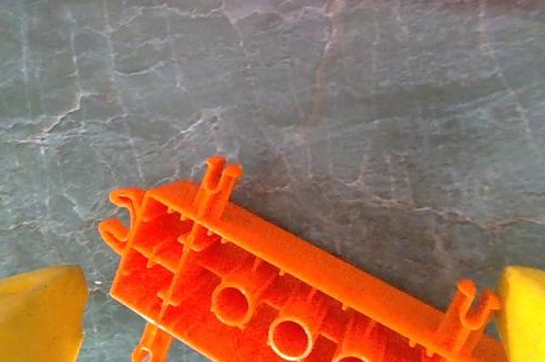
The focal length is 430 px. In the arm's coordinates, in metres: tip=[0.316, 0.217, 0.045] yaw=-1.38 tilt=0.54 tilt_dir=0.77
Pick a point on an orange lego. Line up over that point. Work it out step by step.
Orange lego: at (309, 298)
Spot straight below the gripper: (301, 275)
Offset right in the picture ≈ 0.001 m
Offset up in the picture ≈ -0.006 m
Picture right, in the arm's axes = (cos(yaw), sin(yaw)) = (cos(-1.38), sin(-1.38)) = (0.190, -0.982)
Picture up, in the arm's axes = (-sin(yaw), cos(yaw)) = (0.982, 0.190)
Move = offset right × picture right + offset up × picture up = 0.001 × (0.190, -0.982) + (-0.006) × (0.982, 0.190) = (-0.006, -0.002) m
Target = tip + move = (0.316, 0.217) + (-0.006, -0.002) = (0.310, 0.215) m
Distance to move = √((-0.006)² + (-0.002)²) = 0.006 m
Already lined up (within 0.02 m)? 0.006 < 0.02, so yes
